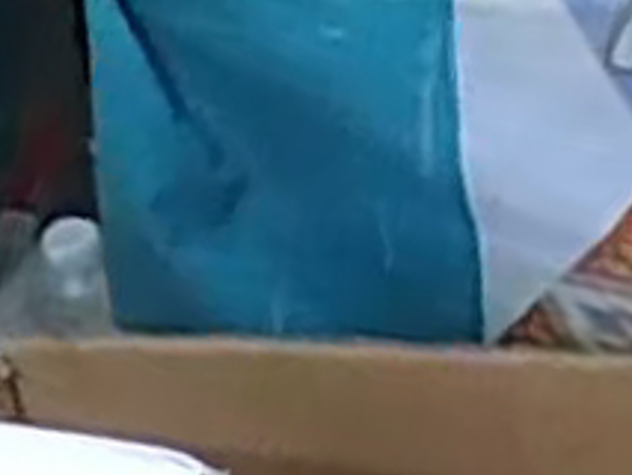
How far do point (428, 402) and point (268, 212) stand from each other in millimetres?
107

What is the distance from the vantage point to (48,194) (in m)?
1.08

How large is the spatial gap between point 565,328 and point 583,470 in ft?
0.20

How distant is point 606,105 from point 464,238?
115 mm

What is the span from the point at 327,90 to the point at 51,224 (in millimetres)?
353

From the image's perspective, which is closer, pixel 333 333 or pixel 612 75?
pixel 612 75

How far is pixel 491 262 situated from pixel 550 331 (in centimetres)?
4.7

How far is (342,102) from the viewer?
782mm

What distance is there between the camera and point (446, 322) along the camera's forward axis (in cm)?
88.1

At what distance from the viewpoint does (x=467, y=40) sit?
74.6 centimetres

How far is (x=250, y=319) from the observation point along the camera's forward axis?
88.6 centimetres

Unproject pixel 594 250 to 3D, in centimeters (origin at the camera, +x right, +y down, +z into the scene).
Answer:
(11.2, 0.5, 80.1)

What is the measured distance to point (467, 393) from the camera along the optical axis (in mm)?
835

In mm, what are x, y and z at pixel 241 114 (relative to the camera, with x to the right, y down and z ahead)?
(-31, -51, 818)

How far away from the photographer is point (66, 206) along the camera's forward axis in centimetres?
108.7

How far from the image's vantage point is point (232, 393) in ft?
2.88

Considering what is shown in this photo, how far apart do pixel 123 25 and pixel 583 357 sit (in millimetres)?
238

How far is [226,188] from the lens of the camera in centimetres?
84.6

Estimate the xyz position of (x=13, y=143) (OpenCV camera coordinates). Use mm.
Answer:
(-163, -50, 1051)

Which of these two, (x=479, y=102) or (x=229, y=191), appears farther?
(x=229, y=191)
